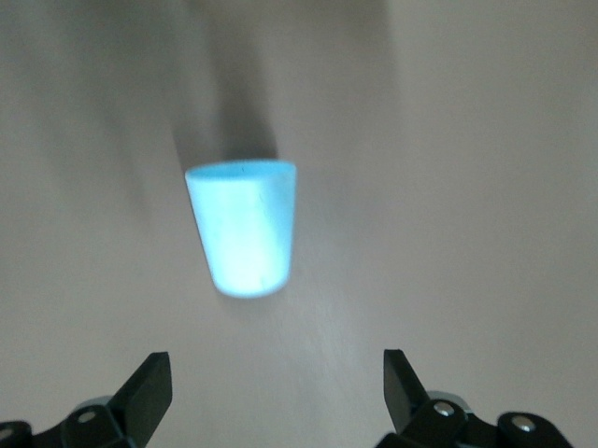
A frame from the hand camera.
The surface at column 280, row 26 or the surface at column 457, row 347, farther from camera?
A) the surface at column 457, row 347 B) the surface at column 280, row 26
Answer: A
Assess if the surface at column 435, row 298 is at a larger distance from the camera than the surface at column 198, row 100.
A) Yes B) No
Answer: A
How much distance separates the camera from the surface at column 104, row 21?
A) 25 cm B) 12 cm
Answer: A
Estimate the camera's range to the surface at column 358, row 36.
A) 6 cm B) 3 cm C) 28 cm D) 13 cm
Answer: C
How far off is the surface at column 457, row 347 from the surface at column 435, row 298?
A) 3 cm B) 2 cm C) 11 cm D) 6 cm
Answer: D
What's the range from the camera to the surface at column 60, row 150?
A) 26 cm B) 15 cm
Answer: A
